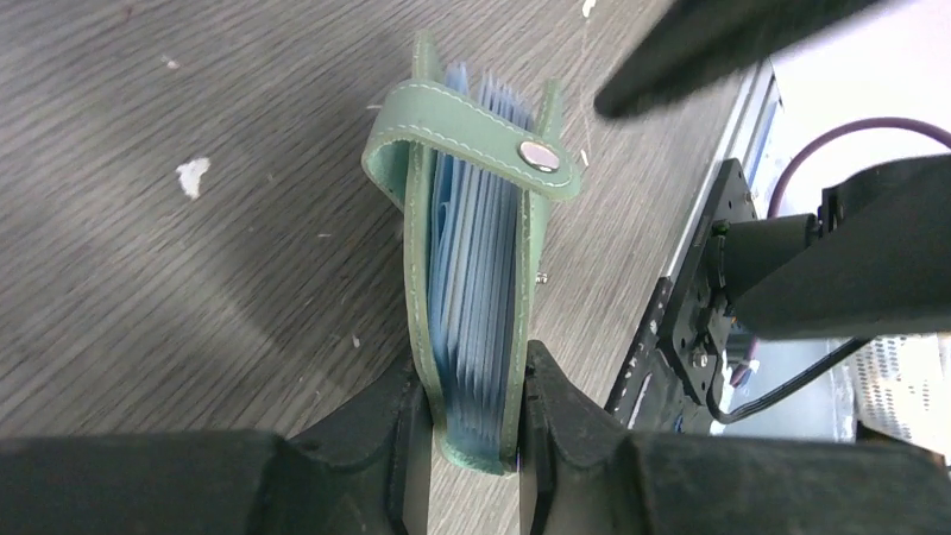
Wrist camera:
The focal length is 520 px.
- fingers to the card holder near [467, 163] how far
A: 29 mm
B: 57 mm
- B
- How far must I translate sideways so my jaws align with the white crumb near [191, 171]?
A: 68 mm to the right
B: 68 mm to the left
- B
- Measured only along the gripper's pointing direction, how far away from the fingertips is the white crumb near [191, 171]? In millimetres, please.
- 20 mm
